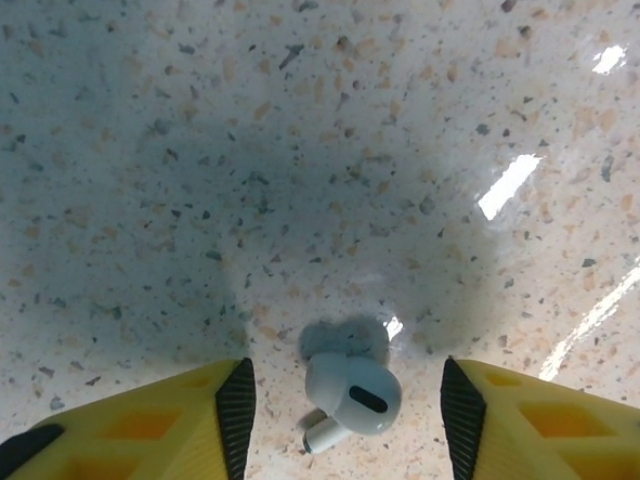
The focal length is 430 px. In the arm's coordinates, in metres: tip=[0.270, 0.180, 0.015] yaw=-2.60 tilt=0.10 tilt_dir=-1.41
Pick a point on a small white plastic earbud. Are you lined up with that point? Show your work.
Small white plastic earbud: pixel (355, 391)
Spot straight below the gripper: (347, 381)
Offset right in the picture ≈ 0.001 m
Offset up in the picture ≈ 0.001 m
Picture right, in the arm's axes = (cos(yaw), sin(yaw)) = (cos(-2.60), sin(-2.60)) = (-0.857, -0.516)
Picture up, in the arm's axes = (-sin(yaw), cos(yaw)) = (0.516, -0.857)
Move = offset right × picture right + offset up × picture up = 0.001 × (-0.857, -0.516) + 0.001 × (0.516, -0.857) = (0.000, -0.001) m
Goal = tip + move = (0.270, 0.180) + (0.000, -0.001) = (0.270, 0.179) m
Distance to move = √(0.000² + (-0.001)²) = 0.001 m
Lined up (within 0.02 m)? 0.001 < 0.02, so yes
